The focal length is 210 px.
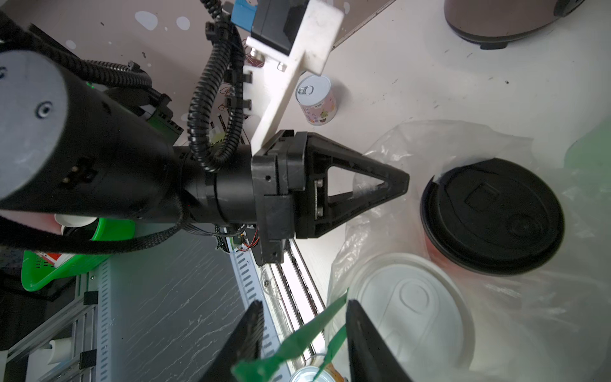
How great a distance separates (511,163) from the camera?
163 millimetres

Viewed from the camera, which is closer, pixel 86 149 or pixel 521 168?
pixel 86 149

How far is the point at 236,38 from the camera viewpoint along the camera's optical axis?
0.131m

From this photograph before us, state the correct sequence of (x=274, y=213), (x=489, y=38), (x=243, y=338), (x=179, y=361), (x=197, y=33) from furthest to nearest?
(x=197, y=33) → (x=179, y=361) → (x=489, y=38) → (x=274, y=213) → (x=243, y=338)

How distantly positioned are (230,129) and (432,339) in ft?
0.635

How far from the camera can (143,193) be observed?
0.359 ft

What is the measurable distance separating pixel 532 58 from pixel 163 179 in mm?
560

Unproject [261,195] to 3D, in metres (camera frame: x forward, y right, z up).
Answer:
(0.120, -0.024, -0.003)

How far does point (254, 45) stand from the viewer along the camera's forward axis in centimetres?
12.4

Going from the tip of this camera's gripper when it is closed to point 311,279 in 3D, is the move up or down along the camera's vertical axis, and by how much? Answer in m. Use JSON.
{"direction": "down", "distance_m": 0.094}

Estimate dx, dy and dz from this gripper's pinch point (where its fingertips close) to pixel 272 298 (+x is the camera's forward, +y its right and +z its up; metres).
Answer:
(0.282, -0.056, -0.129)

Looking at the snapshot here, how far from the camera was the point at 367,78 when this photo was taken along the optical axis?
1.533 ft

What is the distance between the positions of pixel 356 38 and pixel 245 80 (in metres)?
0.494

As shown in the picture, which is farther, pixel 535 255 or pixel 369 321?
pixel 535 255

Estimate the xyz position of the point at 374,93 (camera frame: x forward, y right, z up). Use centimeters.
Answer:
(44.8, 14.7, 18.5)

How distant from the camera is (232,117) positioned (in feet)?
0.479

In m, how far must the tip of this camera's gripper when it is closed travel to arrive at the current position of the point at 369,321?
0.029

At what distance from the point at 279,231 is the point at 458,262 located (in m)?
0.139

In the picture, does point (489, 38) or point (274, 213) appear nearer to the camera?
point (274, 213)

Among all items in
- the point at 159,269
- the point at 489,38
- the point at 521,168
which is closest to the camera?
the point at 521,168

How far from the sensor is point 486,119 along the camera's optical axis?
13.93 inches

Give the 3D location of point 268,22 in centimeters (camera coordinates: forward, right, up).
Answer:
(11.8, -2.0, 8.6)

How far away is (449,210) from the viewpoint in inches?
6.53

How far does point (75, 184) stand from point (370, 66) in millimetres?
522

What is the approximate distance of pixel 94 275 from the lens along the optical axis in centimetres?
55.7

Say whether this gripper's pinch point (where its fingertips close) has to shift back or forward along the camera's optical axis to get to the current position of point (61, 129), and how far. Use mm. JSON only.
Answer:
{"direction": "back", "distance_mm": 20}

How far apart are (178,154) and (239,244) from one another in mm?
321
